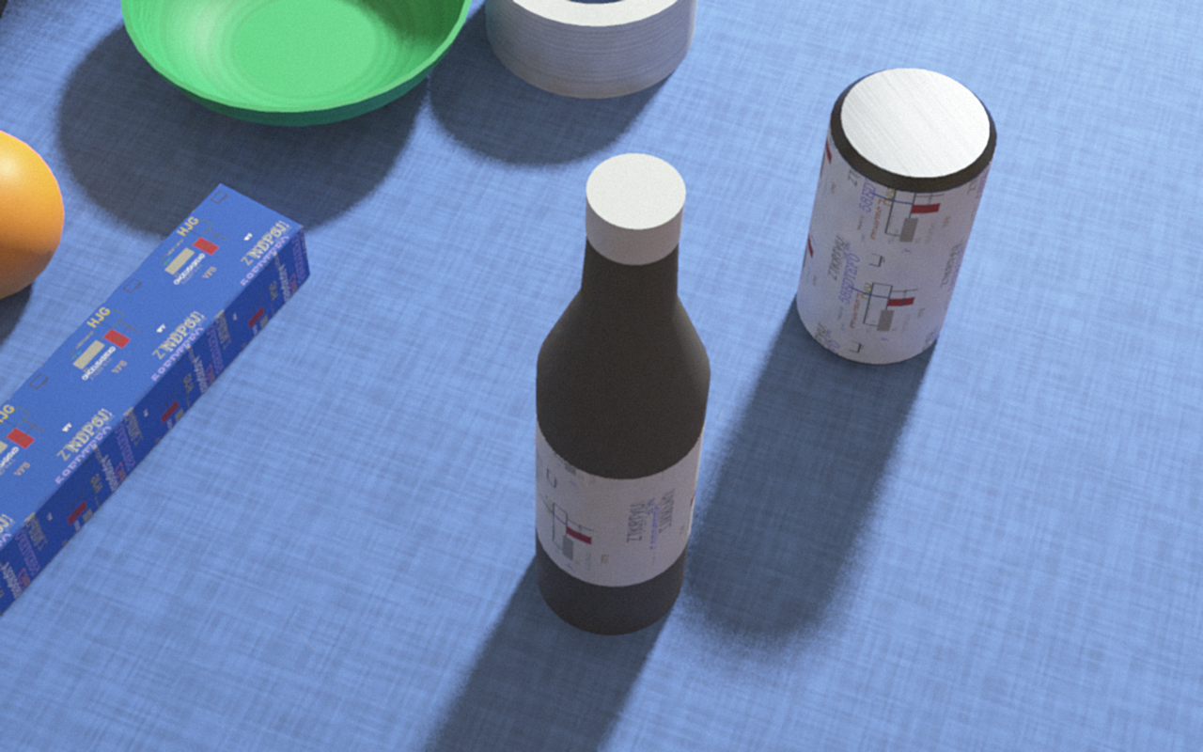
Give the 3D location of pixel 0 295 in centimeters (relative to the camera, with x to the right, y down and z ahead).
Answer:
(-25.7, -3.4, 79.8)

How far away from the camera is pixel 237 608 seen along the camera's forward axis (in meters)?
0.735

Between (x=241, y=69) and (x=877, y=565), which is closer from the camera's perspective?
(x=877, y=565)

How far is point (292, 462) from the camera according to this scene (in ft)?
2.544

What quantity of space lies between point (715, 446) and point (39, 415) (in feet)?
0.905

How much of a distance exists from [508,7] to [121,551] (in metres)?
0.313

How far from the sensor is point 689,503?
683 millimetres

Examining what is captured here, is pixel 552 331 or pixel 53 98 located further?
pixel 53 98

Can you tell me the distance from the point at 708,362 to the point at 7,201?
321 mm

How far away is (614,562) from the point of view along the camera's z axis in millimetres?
686

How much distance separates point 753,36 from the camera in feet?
3.048

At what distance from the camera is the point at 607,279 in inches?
22.74

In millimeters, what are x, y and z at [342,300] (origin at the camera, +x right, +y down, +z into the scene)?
(-115, -34, 825)

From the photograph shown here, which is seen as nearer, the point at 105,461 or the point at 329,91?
the point at 105,461

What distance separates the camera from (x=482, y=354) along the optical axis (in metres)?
0.811

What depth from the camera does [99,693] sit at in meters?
0.713

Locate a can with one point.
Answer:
(893, 213)

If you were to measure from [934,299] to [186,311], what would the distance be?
0.312 metres
